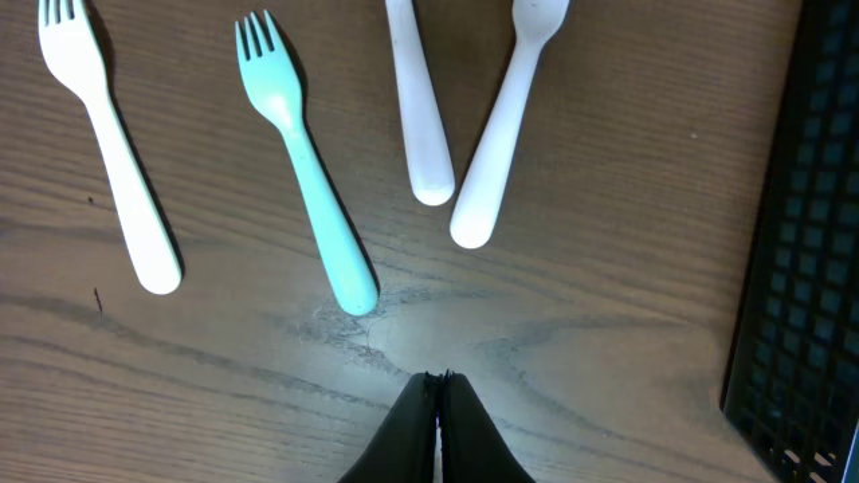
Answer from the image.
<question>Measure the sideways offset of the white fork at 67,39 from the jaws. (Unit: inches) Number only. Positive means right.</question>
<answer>-6.8</answer>
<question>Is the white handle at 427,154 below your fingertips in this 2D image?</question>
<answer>no</answer>
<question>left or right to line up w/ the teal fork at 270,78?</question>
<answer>left</answer>
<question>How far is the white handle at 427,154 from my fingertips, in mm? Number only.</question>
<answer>143</answer>
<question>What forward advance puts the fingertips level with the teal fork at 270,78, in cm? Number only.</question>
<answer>14.9</answer>
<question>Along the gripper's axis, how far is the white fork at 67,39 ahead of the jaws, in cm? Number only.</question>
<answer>15.6</answer>
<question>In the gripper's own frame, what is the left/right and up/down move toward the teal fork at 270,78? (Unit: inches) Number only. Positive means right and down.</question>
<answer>[-3.0, -2.0]</answer>
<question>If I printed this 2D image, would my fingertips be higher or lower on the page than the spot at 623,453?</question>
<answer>higher</answer>
